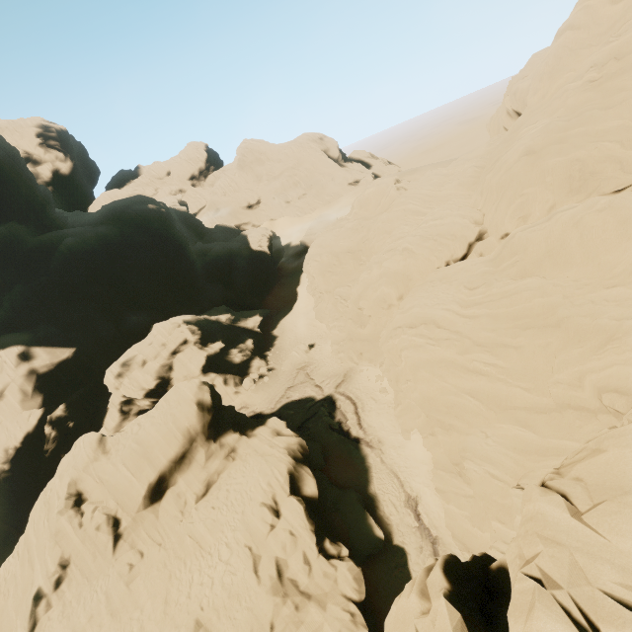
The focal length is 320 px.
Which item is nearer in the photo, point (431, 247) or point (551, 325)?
point (551, 325)

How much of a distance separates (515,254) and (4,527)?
5661 centimetres

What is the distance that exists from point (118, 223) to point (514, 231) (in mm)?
57107

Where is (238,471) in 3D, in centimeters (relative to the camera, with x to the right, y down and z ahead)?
(-539, 1082, 2198)

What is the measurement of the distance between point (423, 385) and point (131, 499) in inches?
816

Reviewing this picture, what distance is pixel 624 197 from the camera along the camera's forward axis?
621 inches

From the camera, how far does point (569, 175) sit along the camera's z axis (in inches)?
853

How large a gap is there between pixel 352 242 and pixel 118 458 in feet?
112

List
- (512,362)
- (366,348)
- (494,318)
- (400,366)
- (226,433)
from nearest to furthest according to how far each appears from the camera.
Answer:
(512,362), (494,318), (226,433), (400,366), (366,348)

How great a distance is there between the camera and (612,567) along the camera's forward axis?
4.21m

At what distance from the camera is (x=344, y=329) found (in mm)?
41469

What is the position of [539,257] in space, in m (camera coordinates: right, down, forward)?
(13.69, -3.60, 19.34)

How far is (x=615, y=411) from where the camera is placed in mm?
13875

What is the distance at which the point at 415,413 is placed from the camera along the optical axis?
26156 mm

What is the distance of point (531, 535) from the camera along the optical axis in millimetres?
5184

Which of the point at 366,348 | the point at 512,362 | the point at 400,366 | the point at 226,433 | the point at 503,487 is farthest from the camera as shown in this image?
the point at 366,348

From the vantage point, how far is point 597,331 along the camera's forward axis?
48.3 ft

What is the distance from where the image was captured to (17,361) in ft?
121

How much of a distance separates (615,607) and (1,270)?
61.6m

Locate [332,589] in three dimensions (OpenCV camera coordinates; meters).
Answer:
(0.86, 14.34, 16.59)

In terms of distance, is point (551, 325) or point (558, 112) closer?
point (551, 325)

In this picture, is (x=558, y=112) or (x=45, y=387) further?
(x=45, y=387)

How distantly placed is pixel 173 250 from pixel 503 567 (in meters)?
56.7
